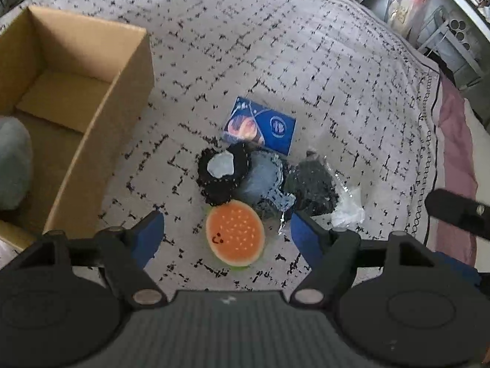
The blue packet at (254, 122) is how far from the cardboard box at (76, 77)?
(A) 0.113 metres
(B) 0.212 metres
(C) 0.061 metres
B
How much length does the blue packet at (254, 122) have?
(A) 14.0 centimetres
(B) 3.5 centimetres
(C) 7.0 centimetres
C
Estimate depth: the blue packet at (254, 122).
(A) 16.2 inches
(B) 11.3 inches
B
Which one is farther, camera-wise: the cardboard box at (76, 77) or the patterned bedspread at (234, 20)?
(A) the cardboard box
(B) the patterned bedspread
B
